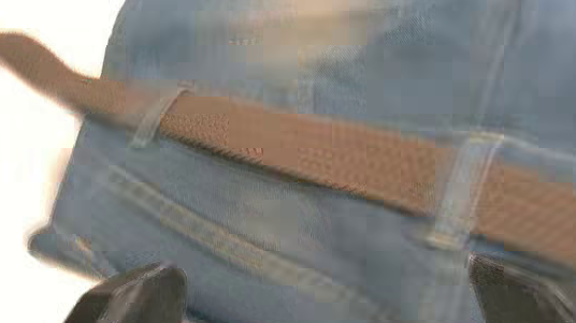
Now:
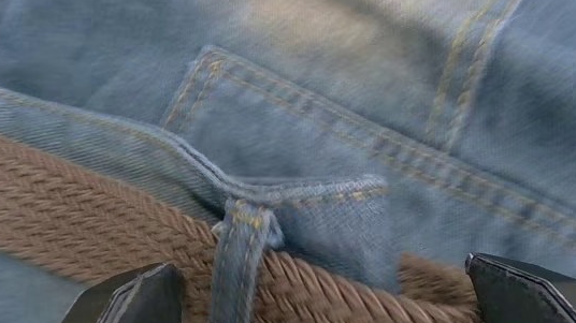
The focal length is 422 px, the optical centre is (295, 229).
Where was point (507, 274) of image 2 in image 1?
on the gripper
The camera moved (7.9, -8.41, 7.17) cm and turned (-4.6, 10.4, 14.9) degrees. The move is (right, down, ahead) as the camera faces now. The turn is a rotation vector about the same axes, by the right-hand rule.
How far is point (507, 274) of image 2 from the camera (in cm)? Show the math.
In image 1: it moves with the camera, so can't triangulate
Depth ≈ 8.3 cm
